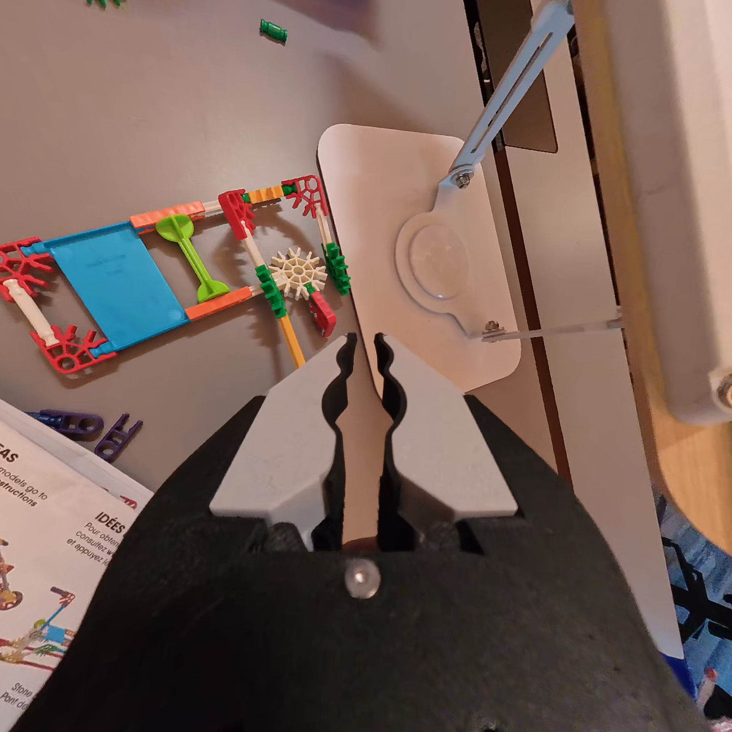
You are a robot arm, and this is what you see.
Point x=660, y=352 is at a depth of 10.7 cm.
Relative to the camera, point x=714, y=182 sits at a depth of 8.4 cm.
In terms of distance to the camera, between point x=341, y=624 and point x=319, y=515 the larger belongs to point x=319, y=515.
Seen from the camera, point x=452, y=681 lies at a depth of 4.0 cm.
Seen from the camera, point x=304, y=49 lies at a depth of 22.6 cm.
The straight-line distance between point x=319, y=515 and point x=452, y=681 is 4.0 cm.
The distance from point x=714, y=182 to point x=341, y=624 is 13.8 cm.
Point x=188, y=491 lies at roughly 6.7 cm from the camera.
